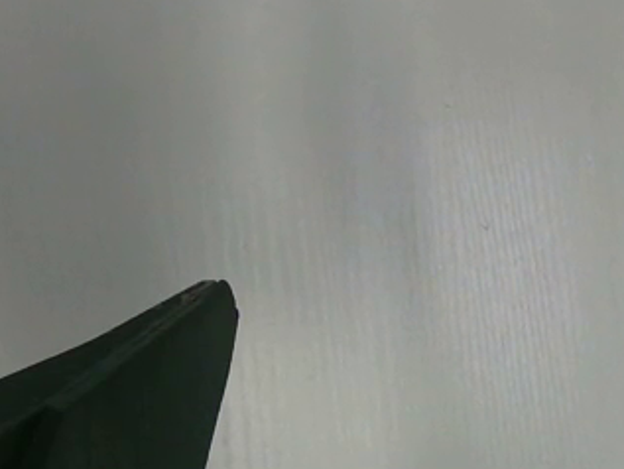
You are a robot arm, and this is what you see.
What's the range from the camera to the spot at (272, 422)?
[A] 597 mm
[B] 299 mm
[B]
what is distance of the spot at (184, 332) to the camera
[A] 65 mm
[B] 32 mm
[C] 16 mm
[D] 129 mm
[D]
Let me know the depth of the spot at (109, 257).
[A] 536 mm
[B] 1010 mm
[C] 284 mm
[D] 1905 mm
[C]
